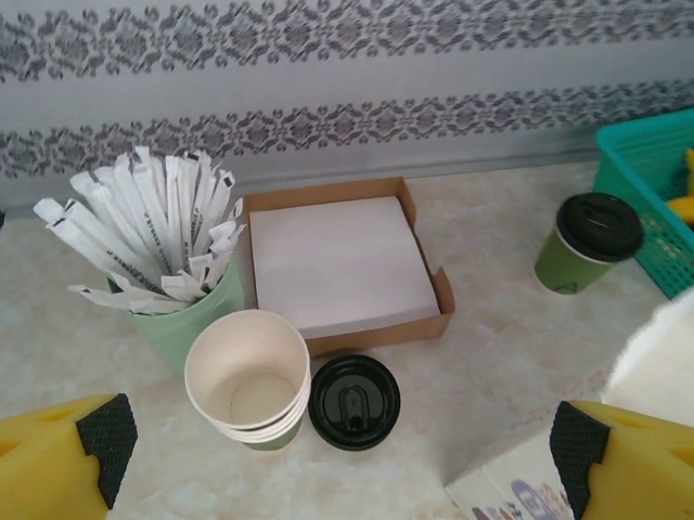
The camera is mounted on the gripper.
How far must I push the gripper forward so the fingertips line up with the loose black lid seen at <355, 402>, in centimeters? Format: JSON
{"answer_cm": 25.3}
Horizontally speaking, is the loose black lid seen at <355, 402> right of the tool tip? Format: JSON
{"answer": true}
